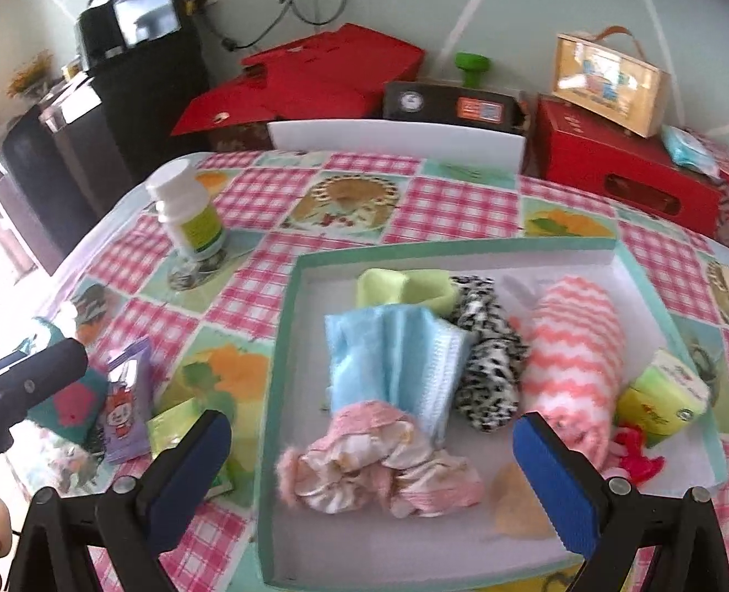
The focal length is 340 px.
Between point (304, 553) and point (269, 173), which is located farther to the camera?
point (269, 173)

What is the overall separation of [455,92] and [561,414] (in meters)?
0.424

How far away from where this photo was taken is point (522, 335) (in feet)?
0.613

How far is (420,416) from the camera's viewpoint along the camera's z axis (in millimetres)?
170

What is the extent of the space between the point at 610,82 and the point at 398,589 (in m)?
0.690

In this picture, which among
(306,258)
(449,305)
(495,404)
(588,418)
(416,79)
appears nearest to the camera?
(588,418)

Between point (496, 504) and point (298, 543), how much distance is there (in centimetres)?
11.3

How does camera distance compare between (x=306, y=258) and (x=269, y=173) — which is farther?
(x=269, y=173)

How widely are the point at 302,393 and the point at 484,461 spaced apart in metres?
0.124

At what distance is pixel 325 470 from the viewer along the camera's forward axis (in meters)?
0.142

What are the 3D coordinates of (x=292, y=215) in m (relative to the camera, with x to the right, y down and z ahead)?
(-0.080, -0.090, 0.364)

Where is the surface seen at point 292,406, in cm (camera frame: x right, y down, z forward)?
(-4.7, 7.2, 21.0)

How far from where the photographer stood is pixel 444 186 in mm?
365

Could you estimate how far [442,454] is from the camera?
147 mm

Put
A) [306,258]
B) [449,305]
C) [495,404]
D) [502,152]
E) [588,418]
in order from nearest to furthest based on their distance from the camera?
[588,418], [495,404], [449,305], [306,258], [502,152]

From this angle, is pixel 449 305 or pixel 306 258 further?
pixel 306 258

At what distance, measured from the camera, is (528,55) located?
502mm

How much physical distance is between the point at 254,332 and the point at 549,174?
1.449 feet

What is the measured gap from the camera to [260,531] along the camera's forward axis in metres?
0.136

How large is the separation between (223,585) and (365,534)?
0.099m

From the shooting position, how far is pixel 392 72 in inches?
18.60

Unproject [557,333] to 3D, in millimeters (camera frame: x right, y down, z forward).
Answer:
(113, 21, 175)

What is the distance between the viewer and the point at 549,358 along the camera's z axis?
16.7 centimetres
